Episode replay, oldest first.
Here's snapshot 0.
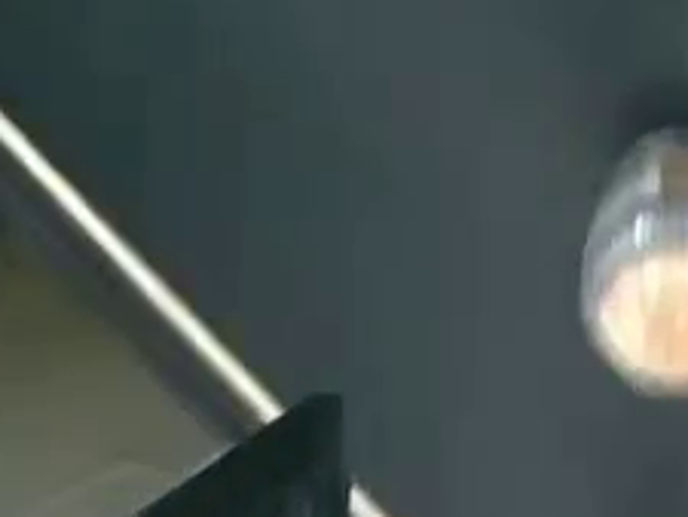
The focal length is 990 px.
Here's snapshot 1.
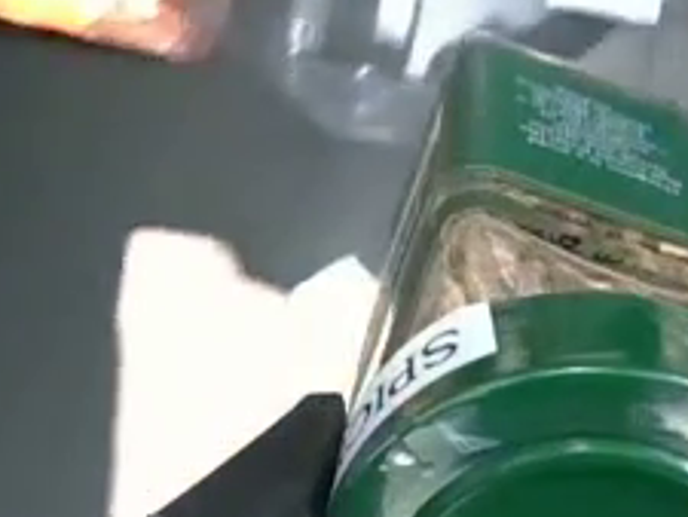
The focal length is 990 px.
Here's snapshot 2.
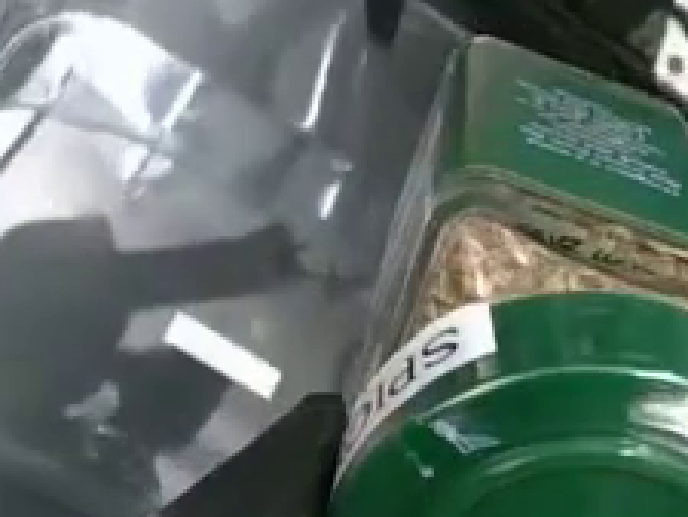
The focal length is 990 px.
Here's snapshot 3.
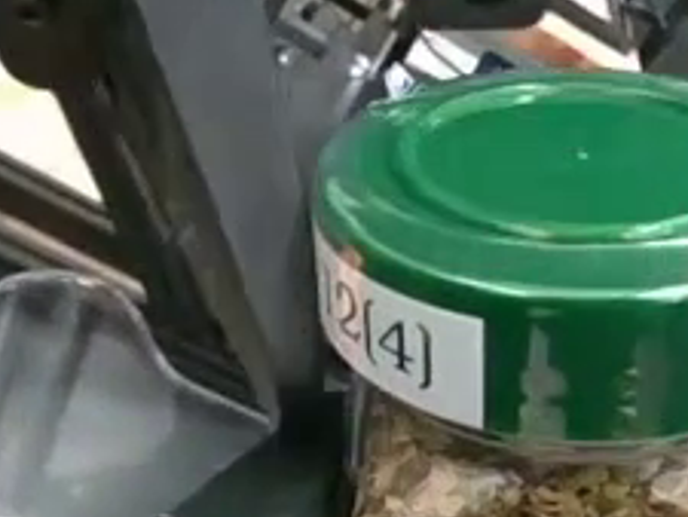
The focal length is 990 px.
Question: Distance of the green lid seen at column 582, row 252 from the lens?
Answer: The distance from the camera to the green lid seen at column 582, row 252 is 6.7 cm.

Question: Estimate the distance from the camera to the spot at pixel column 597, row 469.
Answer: The spot at pixel column 597, row 469 is at a depth of 7.3 cm.

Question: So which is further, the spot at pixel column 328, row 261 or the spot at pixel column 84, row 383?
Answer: Of the two, the spot at pixel column 328, row 261 and the spot at pixel column 84, row 383, the farther is the spot at pixel column 84, row 383.

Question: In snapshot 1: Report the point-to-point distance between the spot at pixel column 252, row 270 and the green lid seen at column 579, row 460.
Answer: The estimated distance from the green lid seen at column 579, row 460 to the spot at pixel column 252, row 270 is 26.9 cm.

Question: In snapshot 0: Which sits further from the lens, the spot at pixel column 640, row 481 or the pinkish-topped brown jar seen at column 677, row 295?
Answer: Ranking the pinkish-topped brown jar seen at column 677, row 295 and the spot at pixel column 640, row 481 by depth, the farther comes out as the spot at pixel column 640, row 481.

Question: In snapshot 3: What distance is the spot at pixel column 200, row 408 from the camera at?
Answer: The spot at pixel column 200, row 408 has a depth from the camera of 36.8 cm.

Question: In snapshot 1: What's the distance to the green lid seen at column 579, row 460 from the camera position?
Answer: The distance between the lens and the green lid seen at column 579, row 460 is 7.5 cm.

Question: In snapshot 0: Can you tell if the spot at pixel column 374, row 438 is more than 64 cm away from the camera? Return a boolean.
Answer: false

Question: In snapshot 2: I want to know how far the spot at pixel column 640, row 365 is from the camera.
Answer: The camera sees the spot at pixel column 640, row 365 at a depth of 7.6 cm.

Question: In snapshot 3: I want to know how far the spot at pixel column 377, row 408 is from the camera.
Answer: The spot at pixel column 377, row 408 appears at a camera distance of 8.3 cm.

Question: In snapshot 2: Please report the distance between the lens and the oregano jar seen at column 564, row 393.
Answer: Along the camera's viewing axis, the oregano jar seen at column 564, row 393 is 7.6 cm out.

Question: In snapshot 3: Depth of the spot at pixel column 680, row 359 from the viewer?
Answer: The distance between the lens and the spot at pixel column 680, row 359 is 6.5 cm.

